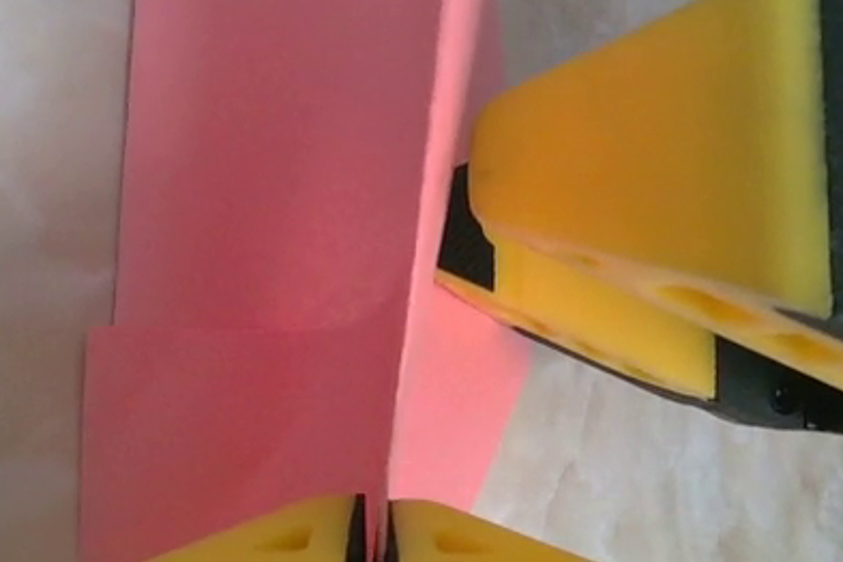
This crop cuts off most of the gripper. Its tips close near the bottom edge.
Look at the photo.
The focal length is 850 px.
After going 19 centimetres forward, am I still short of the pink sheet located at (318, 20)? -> No
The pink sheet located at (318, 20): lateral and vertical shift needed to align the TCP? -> Getting the TCP in line with the pink sheet located at (318, 20) takes 1.0 centimetres to the left and 4.0 centimetres up.
